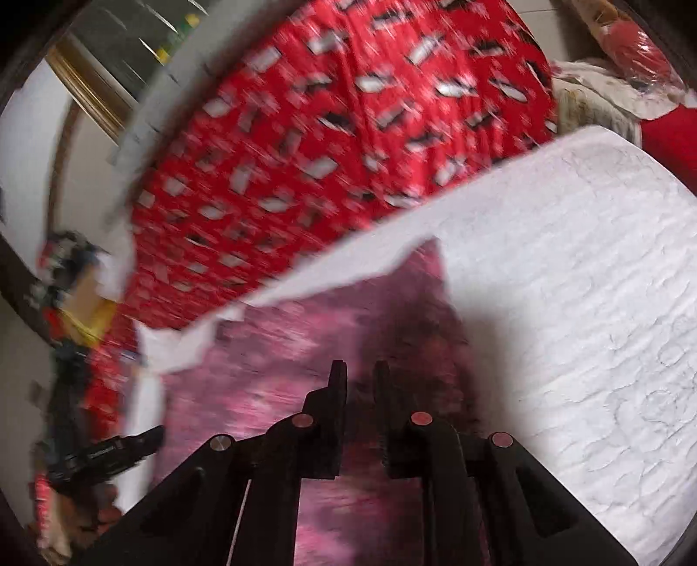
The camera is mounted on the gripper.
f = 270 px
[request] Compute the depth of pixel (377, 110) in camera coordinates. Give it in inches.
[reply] 10.4 inches.
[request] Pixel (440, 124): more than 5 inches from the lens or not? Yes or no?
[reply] Yes.
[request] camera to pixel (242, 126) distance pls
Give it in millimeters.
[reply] 275 millimeters.
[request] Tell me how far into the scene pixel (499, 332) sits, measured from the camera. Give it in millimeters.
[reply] 149 millimeters.
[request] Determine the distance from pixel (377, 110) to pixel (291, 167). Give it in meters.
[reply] 0.133 meters.
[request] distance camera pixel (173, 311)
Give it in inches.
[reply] 21.4 inches.
